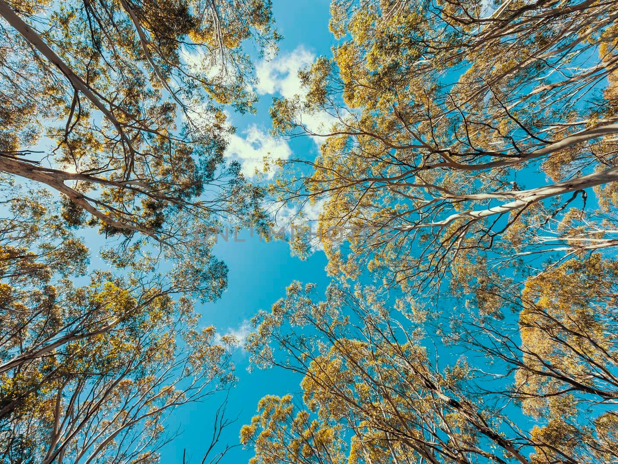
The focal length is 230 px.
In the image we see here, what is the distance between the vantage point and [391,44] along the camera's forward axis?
17.1 feet

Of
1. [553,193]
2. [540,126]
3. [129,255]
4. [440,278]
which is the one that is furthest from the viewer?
[129,255]

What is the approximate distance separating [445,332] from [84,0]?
9.80 m

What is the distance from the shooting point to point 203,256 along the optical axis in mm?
7348

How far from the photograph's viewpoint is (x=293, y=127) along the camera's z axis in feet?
20.6

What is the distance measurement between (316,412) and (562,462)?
7112 millimetres

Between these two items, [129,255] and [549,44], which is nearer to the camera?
[549,44]

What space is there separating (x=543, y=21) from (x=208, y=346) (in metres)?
12.2

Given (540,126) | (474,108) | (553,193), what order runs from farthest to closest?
(474,108), (540,126), (553,193)

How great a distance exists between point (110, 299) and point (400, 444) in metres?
7.42

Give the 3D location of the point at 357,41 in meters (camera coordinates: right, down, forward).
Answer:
(1.23, -5.05, 6.22)

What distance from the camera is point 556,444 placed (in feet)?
17.7

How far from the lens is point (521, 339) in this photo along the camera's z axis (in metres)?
8.99

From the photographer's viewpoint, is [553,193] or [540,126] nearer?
[553,193]

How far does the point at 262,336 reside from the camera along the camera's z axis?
7.91m

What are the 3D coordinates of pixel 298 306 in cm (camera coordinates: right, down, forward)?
(-45, 264, 814)

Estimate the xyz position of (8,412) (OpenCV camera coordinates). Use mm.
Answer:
(-4157, 2486, 2867)

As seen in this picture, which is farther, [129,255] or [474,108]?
[129,255]

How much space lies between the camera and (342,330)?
6652 mm

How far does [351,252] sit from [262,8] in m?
7.40

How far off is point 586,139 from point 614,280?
19.8 ft

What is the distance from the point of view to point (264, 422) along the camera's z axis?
735 cm

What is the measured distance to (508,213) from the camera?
716cm
